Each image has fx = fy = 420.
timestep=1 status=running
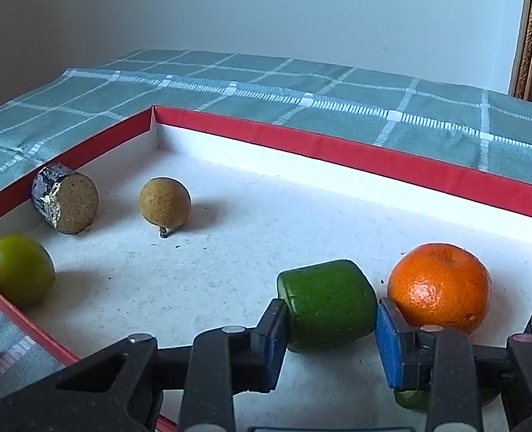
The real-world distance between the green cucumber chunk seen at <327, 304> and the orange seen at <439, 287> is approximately five centimetres.
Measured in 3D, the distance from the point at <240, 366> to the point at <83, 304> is thirteen centimetres.
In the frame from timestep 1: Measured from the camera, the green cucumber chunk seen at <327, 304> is fourteen centimetres away.
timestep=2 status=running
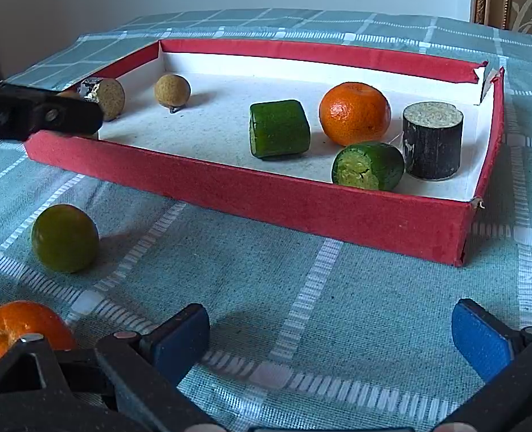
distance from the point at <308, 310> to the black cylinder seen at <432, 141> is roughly eleven centimetres
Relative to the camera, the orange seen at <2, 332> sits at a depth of thirteen centimetres.
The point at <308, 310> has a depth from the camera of seventeen centimetres.
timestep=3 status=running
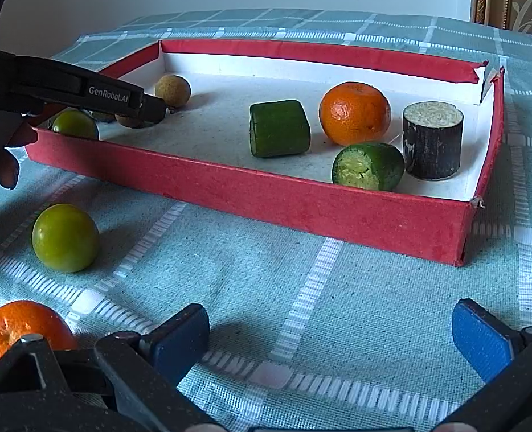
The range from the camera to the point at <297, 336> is sixteen centimetres.
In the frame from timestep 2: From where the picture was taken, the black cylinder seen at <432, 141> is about twenty-one centimetres away.
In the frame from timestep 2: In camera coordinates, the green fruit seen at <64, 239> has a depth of eighteen centimetres.
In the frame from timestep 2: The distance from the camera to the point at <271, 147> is twenty-five centimetres.
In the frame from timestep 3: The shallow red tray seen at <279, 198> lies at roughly nineteen centimetres from the camera.
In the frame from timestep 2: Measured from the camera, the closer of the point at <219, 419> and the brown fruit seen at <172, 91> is the point at <219, 419>.
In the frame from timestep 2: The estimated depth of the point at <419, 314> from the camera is sixteen centimetres.
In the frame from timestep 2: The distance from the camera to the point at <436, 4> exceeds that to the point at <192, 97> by forty-two centimetres.
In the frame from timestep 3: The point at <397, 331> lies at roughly fifteen centimetres from the camera.
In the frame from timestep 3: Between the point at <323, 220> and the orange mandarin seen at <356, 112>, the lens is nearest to the point at <323, 220>.
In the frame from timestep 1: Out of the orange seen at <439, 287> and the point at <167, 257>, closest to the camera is the orange seen at <439, 287>.
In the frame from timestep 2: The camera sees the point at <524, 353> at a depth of seven centimetres.
